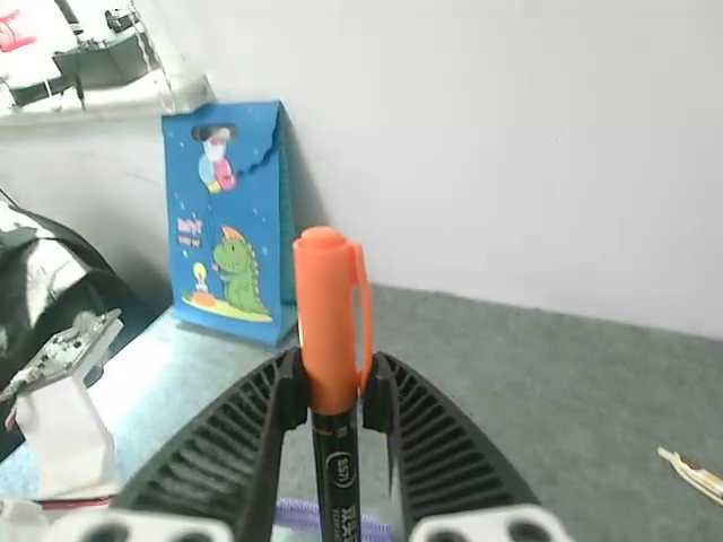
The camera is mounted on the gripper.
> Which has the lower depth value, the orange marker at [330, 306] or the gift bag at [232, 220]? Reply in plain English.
The closer one is the orange marker.
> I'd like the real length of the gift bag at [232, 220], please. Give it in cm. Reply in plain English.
Around 27.5 cm, longest side.
